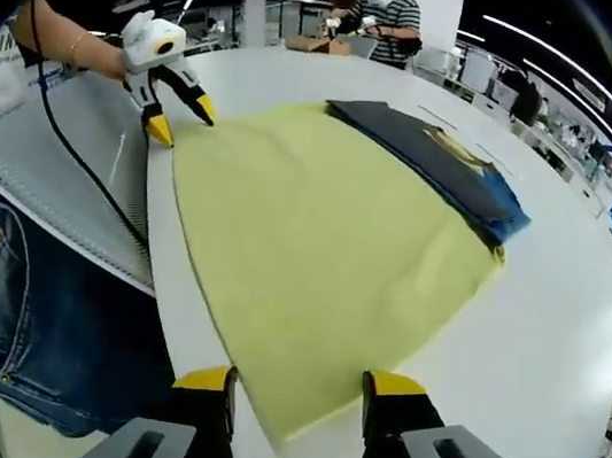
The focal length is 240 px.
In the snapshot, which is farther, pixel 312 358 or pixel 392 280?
pixel 392 280

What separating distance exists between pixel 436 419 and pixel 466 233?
0.20 meters

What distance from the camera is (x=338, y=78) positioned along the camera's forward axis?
1.904ft

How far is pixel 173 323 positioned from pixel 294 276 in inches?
3.27

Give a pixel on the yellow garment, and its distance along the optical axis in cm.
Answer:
[319, 235], 17.3 cm

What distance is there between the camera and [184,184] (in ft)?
0.70

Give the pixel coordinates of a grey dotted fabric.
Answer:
(67, 188)

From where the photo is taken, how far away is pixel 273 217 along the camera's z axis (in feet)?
0.61

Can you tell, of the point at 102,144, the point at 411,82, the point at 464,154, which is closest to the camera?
the point at 102,144

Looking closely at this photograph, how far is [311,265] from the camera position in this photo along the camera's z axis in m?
0.16

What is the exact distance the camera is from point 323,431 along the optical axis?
0.296 ft

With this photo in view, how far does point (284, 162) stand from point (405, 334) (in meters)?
0.19

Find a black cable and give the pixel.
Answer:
(93, 177)

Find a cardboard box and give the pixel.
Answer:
(314,43)

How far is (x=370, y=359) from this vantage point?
0.12m

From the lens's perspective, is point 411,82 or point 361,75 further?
point 411,82

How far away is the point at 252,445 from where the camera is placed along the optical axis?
83 mm

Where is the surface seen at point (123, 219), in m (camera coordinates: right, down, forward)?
(-0.161, -0.013, 0.173)

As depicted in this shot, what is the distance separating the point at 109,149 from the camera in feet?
0.67

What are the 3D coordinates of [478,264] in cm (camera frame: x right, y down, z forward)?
(15.0, 2.6, 17.2)

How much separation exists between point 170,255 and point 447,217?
0.25 m
